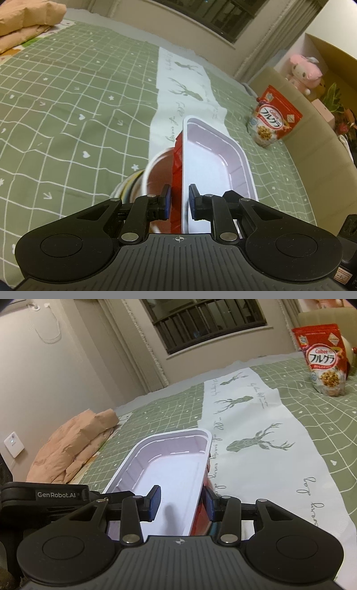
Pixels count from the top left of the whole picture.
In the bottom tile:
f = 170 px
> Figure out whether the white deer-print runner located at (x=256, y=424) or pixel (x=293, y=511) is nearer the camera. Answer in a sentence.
Of pixel (x=293, y=511) and the white deer-print runner located at (x=256, y=424), the shallower in depth is pixel (x=293, y=511).
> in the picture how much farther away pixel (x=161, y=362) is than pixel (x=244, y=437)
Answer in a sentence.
The front-to-back separation from pixel (x=244, y=437) back to pixel (x=161, y=362) is 165.4 cm.
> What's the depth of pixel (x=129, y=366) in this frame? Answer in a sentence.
The distance between the lens and pixel (x=129, y=366) is 206.7 cm.
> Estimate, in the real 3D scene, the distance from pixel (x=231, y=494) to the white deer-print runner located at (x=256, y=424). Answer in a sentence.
Between pixel (x=231, y=494) and the white deer-print runner located at (x=256, y=424), the distance is 22.6 cm.
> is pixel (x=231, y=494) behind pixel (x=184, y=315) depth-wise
no
